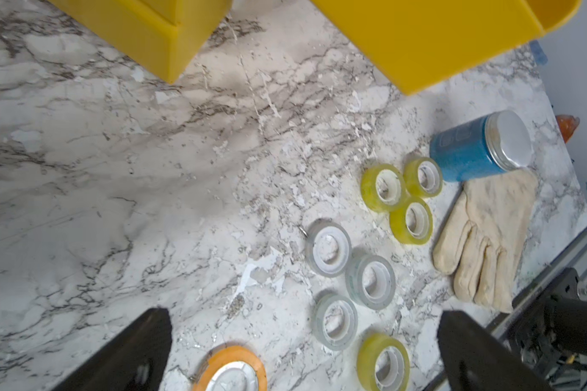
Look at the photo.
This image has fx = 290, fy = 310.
Input: which way to nudge the arm for the blue tin located at (481, 149), left or right
(A) right
(B) left
Output: A
Input: which way to nudge the arm for the yellow-green tape roll located at (382, 374), left or right
(A) left
(B) right
Output: B
Input: Camera frame question: should the TCP go up or down to point at the yellow-green tape roll located at (382, 374)?
(A) up
(B) down
Output: B
Input: how far ahead of the gripper tips is the yellow-green tape roll located at (382, 374) along its axis
(A) 5.7 centimetres
(B) 9.4 centimetres
Output: B
Input: The blue tin located at (481, 149) — how far ahead of the fingertips along the approach axis?
(A) 47.2 centimetres
(B) 9.9 centimetres
(C) 103.1 centimetres
(D) 21.6 centimetres
Output: D
